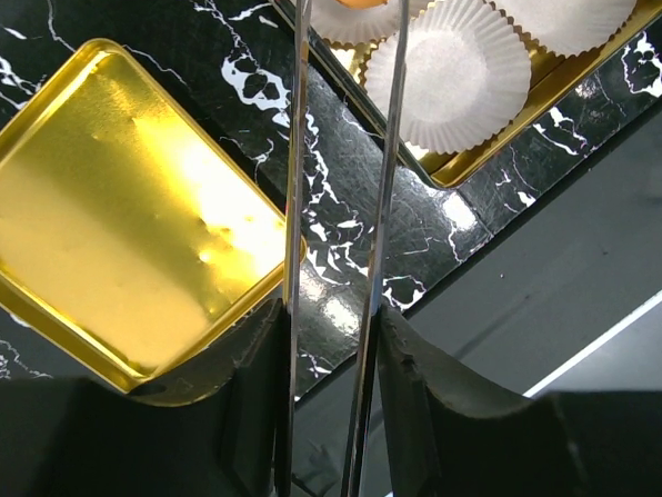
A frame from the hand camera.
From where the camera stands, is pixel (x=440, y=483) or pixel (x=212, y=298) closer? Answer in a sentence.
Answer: Pixel (x=440, y=483) is closer to the camera.
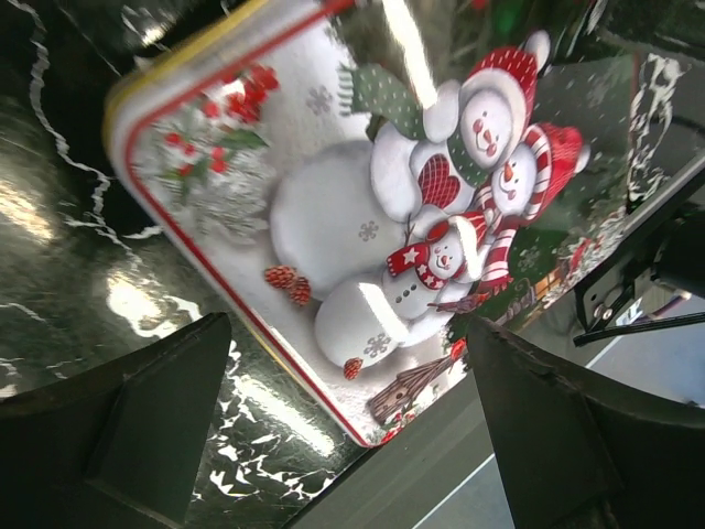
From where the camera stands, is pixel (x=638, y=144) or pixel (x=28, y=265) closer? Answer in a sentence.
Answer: Pixel (x=28, y=265) is closer to the camera.
